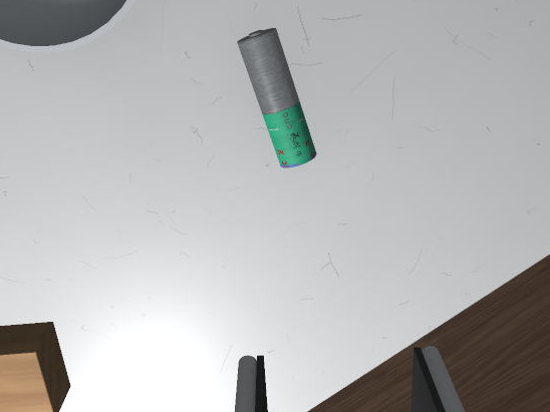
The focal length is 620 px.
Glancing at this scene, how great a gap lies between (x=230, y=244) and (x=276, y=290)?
0.139ft

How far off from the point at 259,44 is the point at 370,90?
69mm

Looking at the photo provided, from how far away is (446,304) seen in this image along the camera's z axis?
38.8 centimetres

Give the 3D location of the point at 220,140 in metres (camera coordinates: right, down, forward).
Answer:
(-0.030, -0.036, 0.347)

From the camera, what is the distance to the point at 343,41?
32.7 cm

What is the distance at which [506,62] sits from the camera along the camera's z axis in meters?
0.332

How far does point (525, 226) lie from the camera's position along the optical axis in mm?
368

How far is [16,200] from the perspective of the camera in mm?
359

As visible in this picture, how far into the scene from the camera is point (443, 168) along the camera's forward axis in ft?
1.162

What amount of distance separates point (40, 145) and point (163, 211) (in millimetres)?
76

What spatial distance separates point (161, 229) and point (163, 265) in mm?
24

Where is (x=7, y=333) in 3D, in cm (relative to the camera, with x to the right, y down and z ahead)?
(-16.5, 7.9, 38.0)

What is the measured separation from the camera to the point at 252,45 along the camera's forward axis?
307 millimetres

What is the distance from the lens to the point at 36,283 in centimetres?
37.9

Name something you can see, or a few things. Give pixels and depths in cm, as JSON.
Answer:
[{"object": "battery", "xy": [277, 97], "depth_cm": 31.7}]
